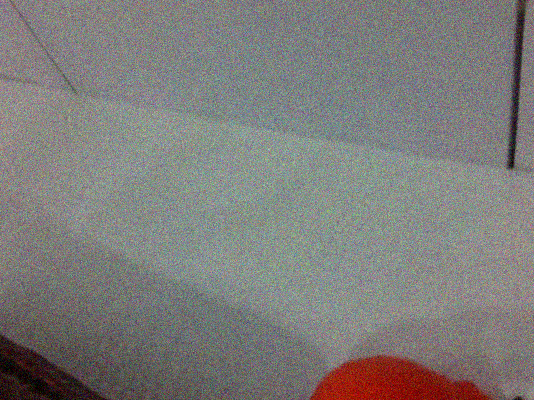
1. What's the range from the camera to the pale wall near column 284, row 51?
about 370 mm
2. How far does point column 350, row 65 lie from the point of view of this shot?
about 351 mm
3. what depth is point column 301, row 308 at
about 358 mm
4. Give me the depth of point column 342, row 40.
about 336 mm
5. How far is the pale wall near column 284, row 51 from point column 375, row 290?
about 160 mm
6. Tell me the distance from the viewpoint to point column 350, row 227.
about 380 mm
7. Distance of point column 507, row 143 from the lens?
about 349 mm
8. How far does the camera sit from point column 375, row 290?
about 349 mm
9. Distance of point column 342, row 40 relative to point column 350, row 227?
about 120 mm
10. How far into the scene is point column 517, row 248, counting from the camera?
about 336 mm
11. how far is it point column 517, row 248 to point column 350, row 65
about 144 mm
